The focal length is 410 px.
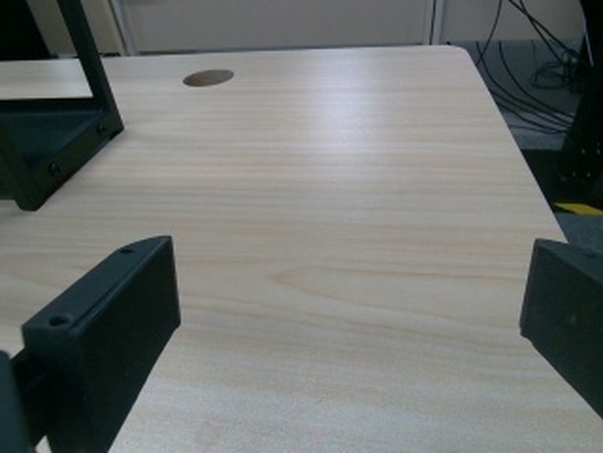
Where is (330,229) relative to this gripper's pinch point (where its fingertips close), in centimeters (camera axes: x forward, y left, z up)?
(13.6, -0.6, 0.5)

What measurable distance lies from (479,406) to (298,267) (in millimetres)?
109

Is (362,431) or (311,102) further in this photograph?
(311,102)

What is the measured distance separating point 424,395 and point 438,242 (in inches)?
3.74

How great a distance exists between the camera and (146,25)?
1.515 metres

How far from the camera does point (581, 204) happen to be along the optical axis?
3.980 feet

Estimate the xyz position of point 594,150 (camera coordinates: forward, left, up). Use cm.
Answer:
(115.1, -84.3, 22.0)

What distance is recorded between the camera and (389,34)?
1391 millimetres

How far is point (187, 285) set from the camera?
221 mm

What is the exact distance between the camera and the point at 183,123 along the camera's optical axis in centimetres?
38.6

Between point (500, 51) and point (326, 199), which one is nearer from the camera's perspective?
point (326, 199)

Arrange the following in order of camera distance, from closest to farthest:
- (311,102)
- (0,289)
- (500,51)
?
(0,289) < (311,102) < (500,51)

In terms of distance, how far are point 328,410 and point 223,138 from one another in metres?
0.255

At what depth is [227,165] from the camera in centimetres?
31.9

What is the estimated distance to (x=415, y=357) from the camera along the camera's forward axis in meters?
0.176

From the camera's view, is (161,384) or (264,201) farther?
(264,201)

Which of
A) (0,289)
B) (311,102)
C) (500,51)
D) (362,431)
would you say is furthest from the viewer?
(500,51)

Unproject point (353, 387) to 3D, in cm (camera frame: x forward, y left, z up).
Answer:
(16.8, -2.1, -6.6)

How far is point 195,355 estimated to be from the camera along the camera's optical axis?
0.186 meters

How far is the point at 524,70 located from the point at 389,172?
1462 mm

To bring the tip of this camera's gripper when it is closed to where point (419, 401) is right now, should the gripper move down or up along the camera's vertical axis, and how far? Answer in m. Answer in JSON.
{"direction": "down", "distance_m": 0.062}

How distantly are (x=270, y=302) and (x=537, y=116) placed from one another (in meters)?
1.665

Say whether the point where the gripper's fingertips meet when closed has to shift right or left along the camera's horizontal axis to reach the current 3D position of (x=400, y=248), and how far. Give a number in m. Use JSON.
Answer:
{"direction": "right", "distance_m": 0.045}

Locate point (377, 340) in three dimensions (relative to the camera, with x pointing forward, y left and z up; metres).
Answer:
(0.184, -0.035, -0.051)

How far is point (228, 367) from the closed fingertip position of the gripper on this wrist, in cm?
9.7

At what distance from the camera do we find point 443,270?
0.703 feet

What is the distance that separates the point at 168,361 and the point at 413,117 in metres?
0.282
